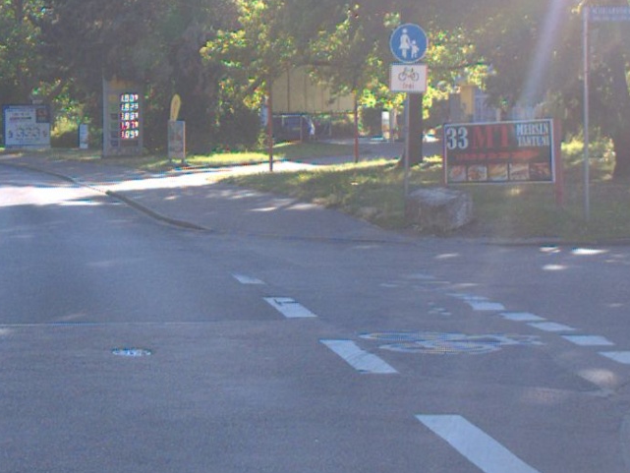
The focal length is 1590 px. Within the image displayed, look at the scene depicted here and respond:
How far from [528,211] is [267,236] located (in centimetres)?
389

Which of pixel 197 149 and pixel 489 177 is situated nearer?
pixel 489 177

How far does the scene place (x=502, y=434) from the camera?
8419 millimetres

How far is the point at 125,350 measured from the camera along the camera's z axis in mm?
11157

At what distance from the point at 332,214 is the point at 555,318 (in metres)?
13.3

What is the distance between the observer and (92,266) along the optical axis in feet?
58.7

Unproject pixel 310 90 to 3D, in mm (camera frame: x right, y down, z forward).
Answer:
(-156, -4091, 47047)

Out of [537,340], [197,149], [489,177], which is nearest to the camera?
[537,340]

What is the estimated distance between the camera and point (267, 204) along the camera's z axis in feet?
97.5

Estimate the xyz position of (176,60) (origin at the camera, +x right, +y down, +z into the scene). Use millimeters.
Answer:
(-5709, -6944, 65792)

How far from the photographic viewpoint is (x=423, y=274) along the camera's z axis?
17.2 meters

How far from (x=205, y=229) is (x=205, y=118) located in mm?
39887

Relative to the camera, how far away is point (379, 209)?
2596cm

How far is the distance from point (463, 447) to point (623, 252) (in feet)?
43.2

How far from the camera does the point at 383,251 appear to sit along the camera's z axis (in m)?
20.7

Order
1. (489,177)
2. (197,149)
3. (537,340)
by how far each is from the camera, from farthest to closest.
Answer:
(197,149)
(489,177)
(537,340)

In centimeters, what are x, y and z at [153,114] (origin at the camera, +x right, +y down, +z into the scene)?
(-719, -518, 7089)

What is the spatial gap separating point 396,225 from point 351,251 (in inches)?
143

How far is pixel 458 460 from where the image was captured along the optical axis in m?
7.61

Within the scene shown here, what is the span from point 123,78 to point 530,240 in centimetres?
4898

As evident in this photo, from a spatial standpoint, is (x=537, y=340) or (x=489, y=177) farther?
(x=489, y=177)

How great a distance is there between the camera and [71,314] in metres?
13.3
